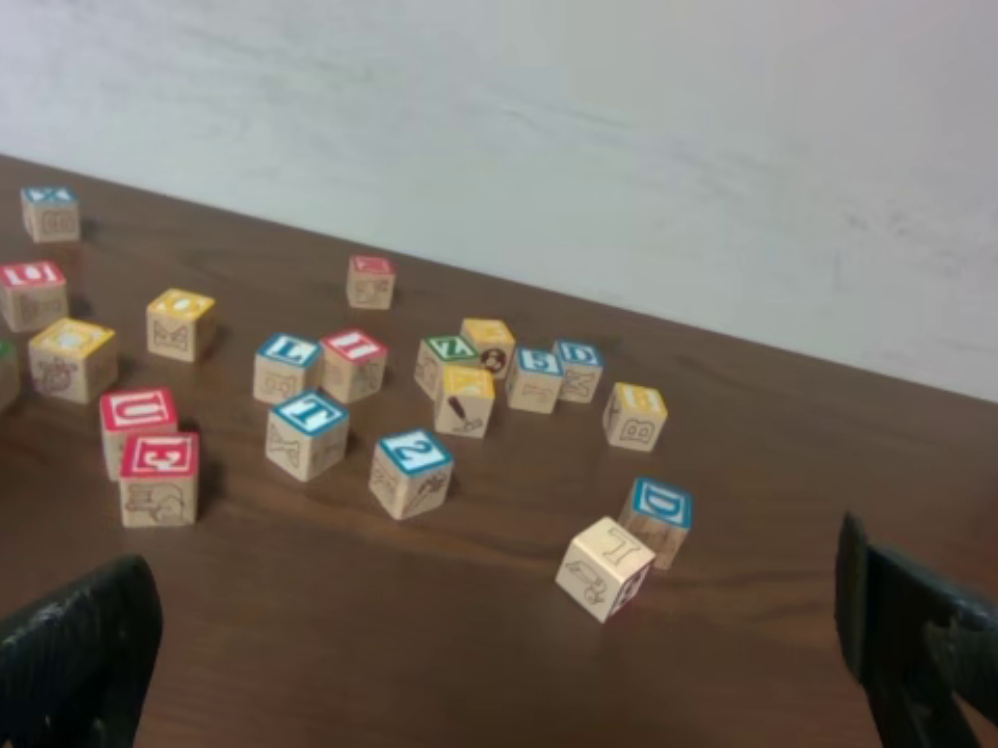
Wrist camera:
<question>Would the cube at (608, 559) remain out ahead of the end effector after it moves 300 millimeters forward? Format: JSON</question>
<answer>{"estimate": false}</answer>
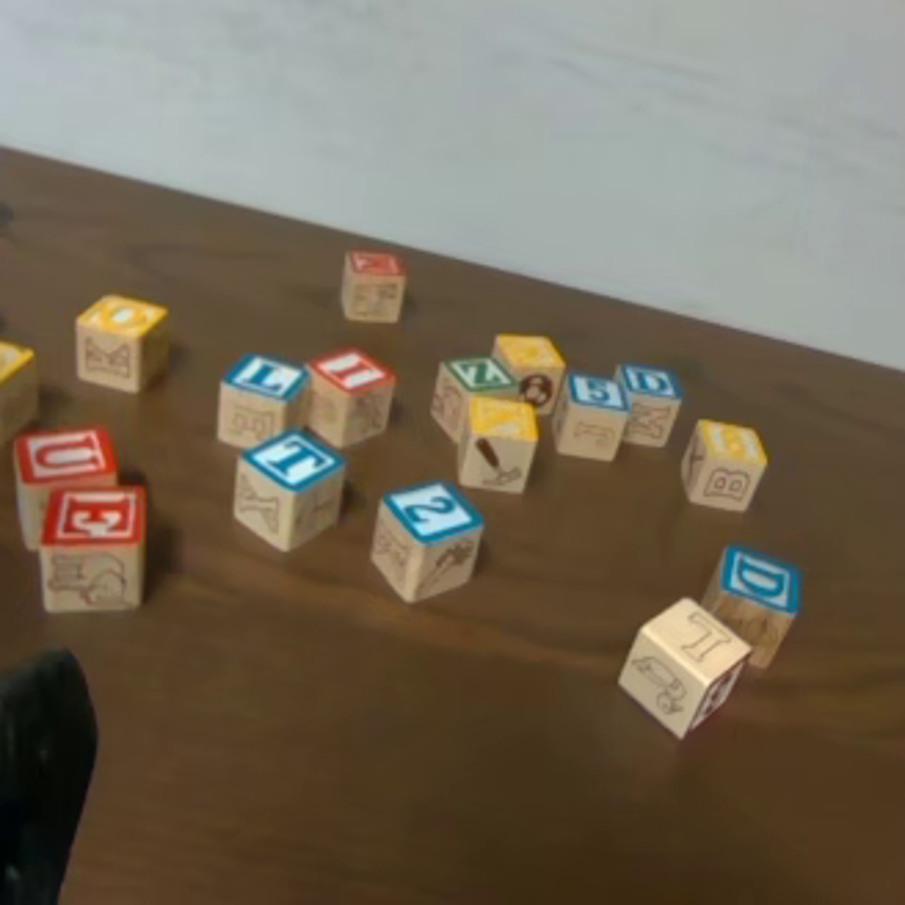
<question>Would the blue-lettered cube at (288, 467) remain out ahead of the end effector after it moves 500 millimeters forward? Format: JSON</question>
<answer>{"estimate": false}</answer>
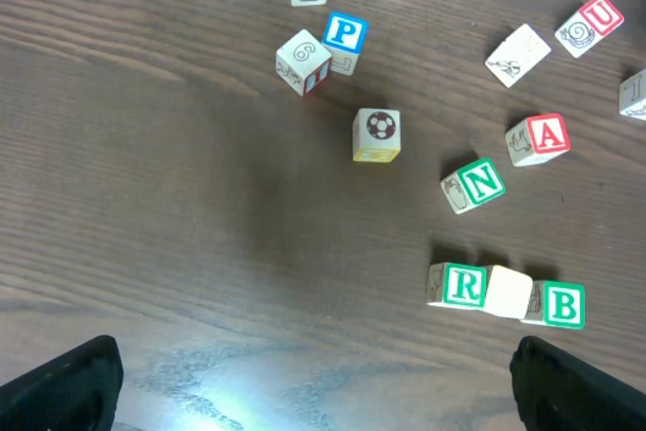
<question>Would the block at (523, 49) remain out ahead of the end effector after it moves 100 millimeters forward? Format: JSON</question>
<answer>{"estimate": true}</answer>
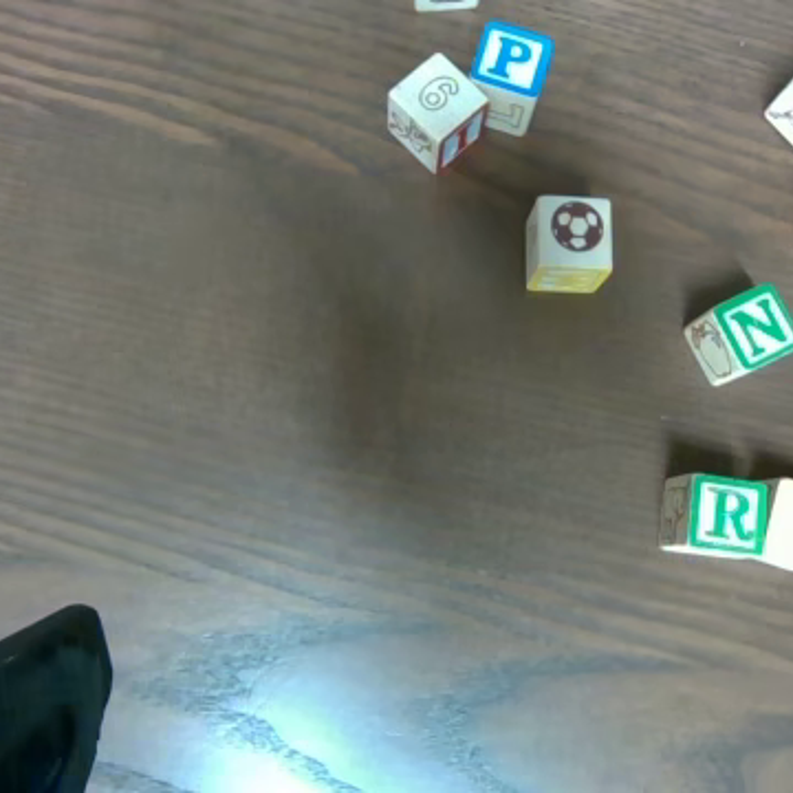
<question>Would the blue-lettered cube at (516, 51) remain out ahead of the end effector after it moves 400 millimeters forward? Format: JSON</question>
<answer>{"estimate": false}</answer>
